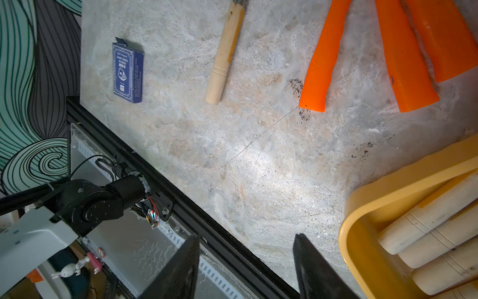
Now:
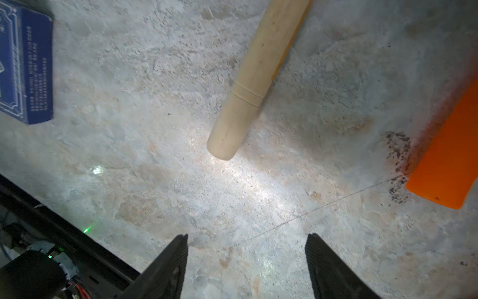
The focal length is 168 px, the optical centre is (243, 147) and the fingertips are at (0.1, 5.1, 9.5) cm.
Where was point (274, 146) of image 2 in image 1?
[238, 97]
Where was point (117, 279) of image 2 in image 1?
[168, 194]
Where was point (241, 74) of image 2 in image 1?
[215, 62]
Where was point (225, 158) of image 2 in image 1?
[213, 103]
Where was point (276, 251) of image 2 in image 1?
[249, 164]
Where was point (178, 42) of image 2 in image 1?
[192, 54]
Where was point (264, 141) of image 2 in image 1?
[233, 95]
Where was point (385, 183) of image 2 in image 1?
[296, 109]
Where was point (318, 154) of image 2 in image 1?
[259, 98]
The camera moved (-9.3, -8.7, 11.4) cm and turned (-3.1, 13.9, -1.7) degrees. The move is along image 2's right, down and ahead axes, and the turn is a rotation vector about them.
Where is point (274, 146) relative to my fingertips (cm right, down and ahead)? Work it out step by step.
In image 1: (238, 97)
Lens distortion: small
Corrected for the turn = (238, 97) rotated by (3.1, -13.9, 1.7) degrees = (197, 84)
Parallax in x = 197 - 274 = -77 px
Pixels from centre = 197 - 243 = -46 px
Depth = (focal length × move right - pixels from centre × move ahead) / parallax = (168 × (-9.3) - (-46) × 11.4) / (-77) = (-1562.4 - (-524.4)) / (-77) = -1038 / (-77) = 13.5 cm
Right of the camera = (x - centre x) × depth / focal length = (274 - 243) × 13.5 / 168 = 2.5 cm
Down from the camera = (y - centre y) × depth / focal length = (146 - 147) × 13.5 / 168 = -0.1 cm
From the fingertips = (right, down, depth) - fingertips = (2.5, -0.1, 13.5) - (0.1, 5.1, 9.5) = (2.4, -5.2, 4.0) cm
If I closed now, would that point be between the fingertips? no
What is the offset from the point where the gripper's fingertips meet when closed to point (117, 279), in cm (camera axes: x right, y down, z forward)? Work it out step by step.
In image 1: (168, 194)
Lens distortion: small
Corrected for the turn = (168, 194) rotated by (3.1, -13.9, 1.7) degrees = (112, 188)
Parallax in y = 188 - 279 = -91 px
Pixels from centre = 188 - 147 = 41 px
Depth = (focal length × move down - pixels from centre × move ahead) / parallax = (168 × (-8.7) - 41 × 11.4) / (-91) = (-1461.6 - 467.4) / (-91) = -1929 / (-91) = 21.2 cm
Right of the camera ≈ -15.9 cm
Down from the camera ≈ 15.6 cm
From the fingertips = (right, down, depth) - fingertips = (-15.9, 15.6, 21.2) - (0.1, 5.1, 9.5) = (-16.0, 10.5, 11.7) cm
If I closed now, would that point be between the fingertips? no
